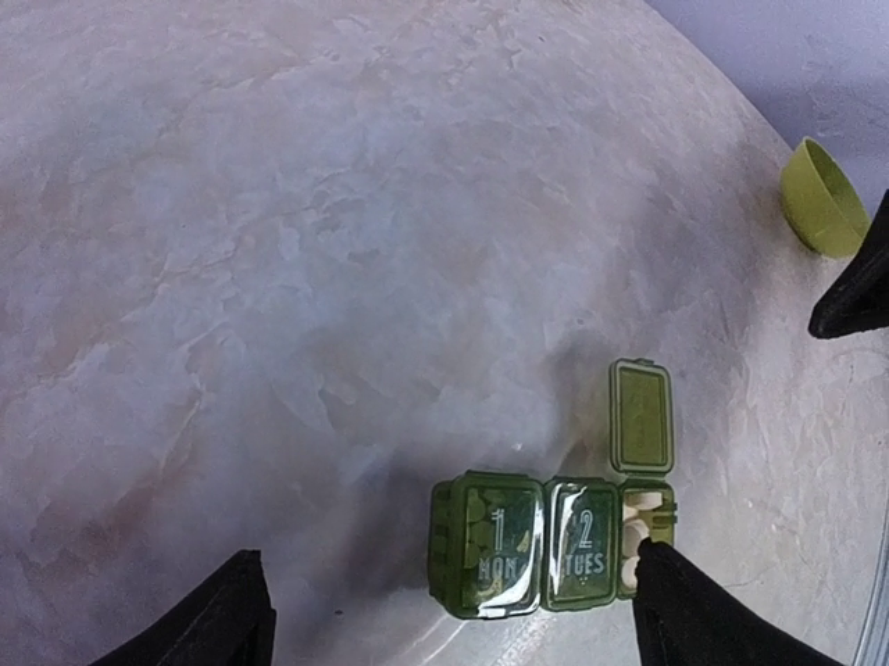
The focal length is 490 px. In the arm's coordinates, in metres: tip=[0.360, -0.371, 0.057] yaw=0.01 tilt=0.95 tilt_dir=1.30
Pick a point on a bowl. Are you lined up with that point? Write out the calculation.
Bowl: pixel (820, 201)
Going straight down, the gripper lands at: (393, 568)
Error right in the image ≈ 0.311 m
Error up in the image ≈ 0.216 m
Image right, in the arm's axes = (cos(yaw), sin(yaw)) = (cos(0.01), sin(0.01)) = (1.000, 0.010)
Image up, in the arm's axes = (-sin(yaw), cos(yaw)) = (-0.010, 1.000)
Move = error right · image right + error up · image up = 0.311 · (1.000, 0.010) + 0.216 · (-0.010, 1.000) = (0.309, 0.219) m
Target = tip + move = (0.360, -0.371) + (0.309, 0.219) = (0.669, -0.152) m
Distance to move = √(0.309² + 0.219²) = 0.379 m
Lined up (within 0.02 m)? 0.379 ≥ 0.02, so no
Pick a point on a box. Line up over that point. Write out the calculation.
Box: pixel (488, 544)
Going straight down, the gripper lands at: (393, 568)
Error right in the image ≈ 0.020 m
Error up in the image ≈ 0.007 m
Image right, in the arm's axes = (cos(yaw), sin(yaw)) = (cos(0.01), sin(0.01)) = (1.000, 0.010)
Image up, in the arm's axes = (-sin(yaw), cos(yaw)) = (-0.010, 1.000)
Move = error right · image right + error up · image up = 0.020 · (1.000, 0.010) + 0.007 · (-0.010, 1.000) = (0.020, 0.007) m
Target = tip + move = (0.360, -0.371) + (0.020, 0.007) = (0.380, -0.364) m
Distance to move = √(0.020² + 0.007²) = 0.021 m
Lined up already (within 0.02 m)? 0.021 ≥ 0.02, so no
